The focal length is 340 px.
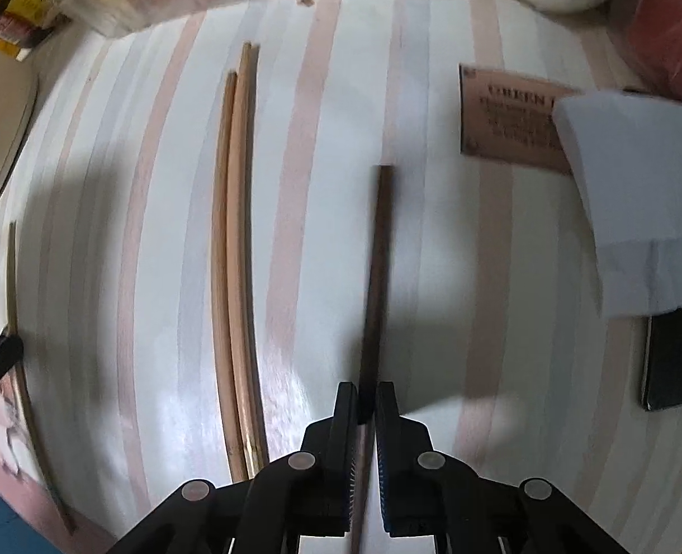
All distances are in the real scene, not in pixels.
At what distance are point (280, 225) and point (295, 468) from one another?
0.276ft

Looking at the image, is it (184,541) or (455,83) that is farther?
(455,83)

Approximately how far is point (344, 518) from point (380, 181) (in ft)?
0.35

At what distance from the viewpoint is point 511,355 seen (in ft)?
0.37

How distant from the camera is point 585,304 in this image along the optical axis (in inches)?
4.34

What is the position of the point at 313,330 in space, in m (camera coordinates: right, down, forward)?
(-0.010, 0.019, 0.122)

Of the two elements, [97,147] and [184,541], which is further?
[97,147]

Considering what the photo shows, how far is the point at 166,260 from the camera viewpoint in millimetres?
130

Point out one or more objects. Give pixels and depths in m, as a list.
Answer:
- paired chopsticks (234, 261): 0.124 m
- dark brown chopstick (377, 272): 0.121 m

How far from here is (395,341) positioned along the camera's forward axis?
0.12 meters

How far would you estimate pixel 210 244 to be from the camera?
5.06 inches

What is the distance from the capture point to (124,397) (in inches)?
5.13

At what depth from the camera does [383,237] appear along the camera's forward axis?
12.2 centimetres

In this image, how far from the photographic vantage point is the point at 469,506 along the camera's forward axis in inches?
2.18

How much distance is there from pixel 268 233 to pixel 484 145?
0.09m

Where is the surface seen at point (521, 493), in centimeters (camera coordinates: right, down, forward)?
(4.0, 4.8, 5.8)

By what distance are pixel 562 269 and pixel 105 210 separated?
0.665 ft
